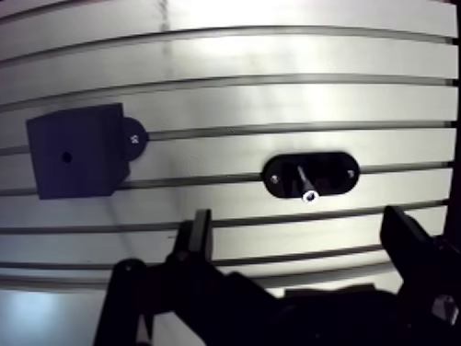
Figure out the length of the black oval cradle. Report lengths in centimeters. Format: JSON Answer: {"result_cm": 10.5}
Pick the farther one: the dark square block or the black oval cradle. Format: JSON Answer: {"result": "black oval cradle"}
